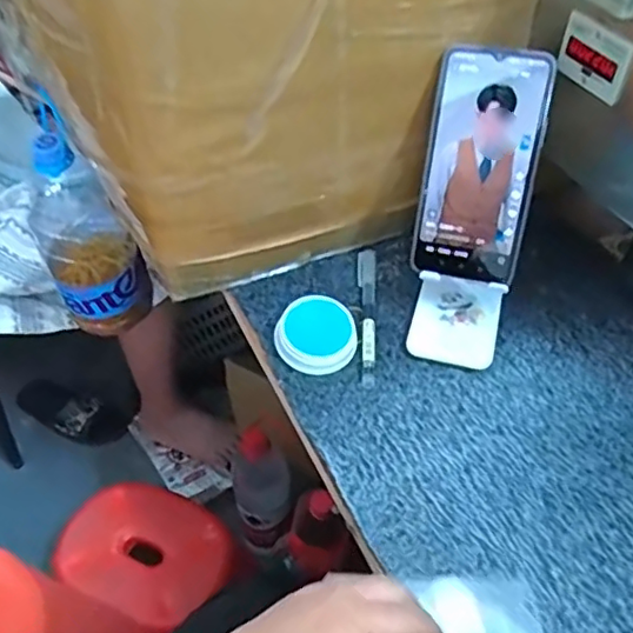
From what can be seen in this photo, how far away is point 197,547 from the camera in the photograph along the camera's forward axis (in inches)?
38.65

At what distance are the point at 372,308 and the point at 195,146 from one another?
0.188m

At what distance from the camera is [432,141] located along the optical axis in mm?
481

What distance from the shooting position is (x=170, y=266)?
54.0 centimetres

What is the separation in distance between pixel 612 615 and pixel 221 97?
40.5cm

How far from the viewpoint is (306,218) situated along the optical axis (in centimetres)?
53.3

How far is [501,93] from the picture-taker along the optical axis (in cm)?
45.9

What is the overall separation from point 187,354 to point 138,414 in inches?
5.52

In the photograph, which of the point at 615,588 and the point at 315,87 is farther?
the point at 315,87

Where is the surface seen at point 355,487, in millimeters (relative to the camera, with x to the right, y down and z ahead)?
(26, 114, 442)

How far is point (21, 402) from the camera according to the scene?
1.266 meters

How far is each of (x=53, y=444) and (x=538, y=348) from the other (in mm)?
981

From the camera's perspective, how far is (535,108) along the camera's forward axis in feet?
1.496

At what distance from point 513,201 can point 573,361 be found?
137 mm

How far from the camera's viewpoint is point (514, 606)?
394mm

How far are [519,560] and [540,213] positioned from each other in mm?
340

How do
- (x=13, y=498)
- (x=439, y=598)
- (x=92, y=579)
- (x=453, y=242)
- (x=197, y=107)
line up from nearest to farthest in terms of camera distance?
(x=439, y=598) < (x=197, y=107) < (x=453, y=242) < (x=92, y=579) < (x=13, y=498)

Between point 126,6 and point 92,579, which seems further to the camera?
point 92,579

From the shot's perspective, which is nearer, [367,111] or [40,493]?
[367,111]

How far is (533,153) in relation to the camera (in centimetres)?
46.5

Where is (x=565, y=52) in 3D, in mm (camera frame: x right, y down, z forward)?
(173, -183, 461)

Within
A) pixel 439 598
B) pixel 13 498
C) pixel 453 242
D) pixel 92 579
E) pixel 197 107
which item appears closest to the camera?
pixel 439 598

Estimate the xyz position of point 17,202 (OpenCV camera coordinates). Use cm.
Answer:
(-39.7, -15.1, 88.2)
